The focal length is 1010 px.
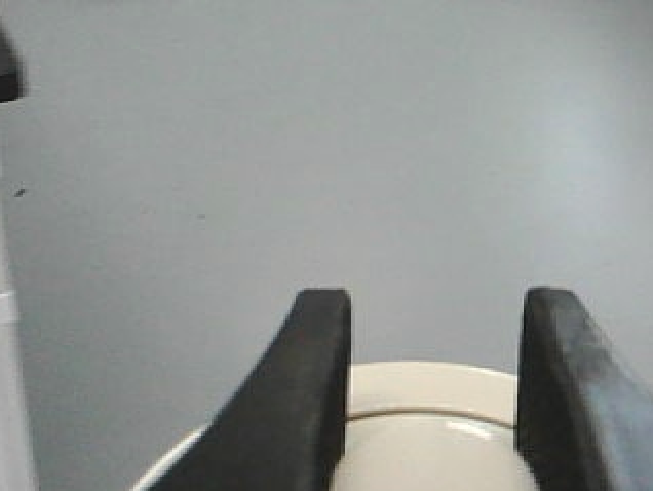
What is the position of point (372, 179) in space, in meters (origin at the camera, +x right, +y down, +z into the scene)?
(0.098, -0.140, 2.162)

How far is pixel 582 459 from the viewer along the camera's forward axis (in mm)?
89

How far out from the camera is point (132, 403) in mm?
1624

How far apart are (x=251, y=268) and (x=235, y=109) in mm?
651

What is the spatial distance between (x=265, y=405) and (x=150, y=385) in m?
1.598

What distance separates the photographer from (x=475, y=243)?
1.970 metres

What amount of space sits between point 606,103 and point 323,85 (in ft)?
2.357

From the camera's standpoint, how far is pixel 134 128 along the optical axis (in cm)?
235.9

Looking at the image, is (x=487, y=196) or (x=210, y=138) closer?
(x=487, y=196)

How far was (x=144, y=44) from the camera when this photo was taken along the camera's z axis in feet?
9.038

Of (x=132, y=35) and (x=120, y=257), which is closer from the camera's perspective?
(x=120, y=257)

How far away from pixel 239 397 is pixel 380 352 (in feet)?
5.346

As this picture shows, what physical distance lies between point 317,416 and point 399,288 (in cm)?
176.5

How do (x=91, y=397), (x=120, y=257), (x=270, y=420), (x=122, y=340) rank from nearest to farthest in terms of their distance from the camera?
(x=270, y=420) < (x=91, y=397) < (x=122, y=340) < (x=120, y=257)

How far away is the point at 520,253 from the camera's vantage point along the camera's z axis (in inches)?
76.26

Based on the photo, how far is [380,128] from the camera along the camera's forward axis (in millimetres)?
2360

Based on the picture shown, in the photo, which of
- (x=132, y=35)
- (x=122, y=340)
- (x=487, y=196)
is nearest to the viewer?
(x=122, y=340)

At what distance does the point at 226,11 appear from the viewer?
116.34 inches

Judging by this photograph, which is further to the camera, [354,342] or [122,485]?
[354,342]

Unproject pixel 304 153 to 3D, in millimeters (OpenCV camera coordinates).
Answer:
(-48, -206, 2261)

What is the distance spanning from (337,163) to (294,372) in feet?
6.986

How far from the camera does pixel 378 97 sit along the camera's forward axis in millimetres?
2492

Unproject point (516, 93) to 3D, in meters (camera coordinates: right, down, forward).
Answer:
(0.482, -0.384, 2.518)
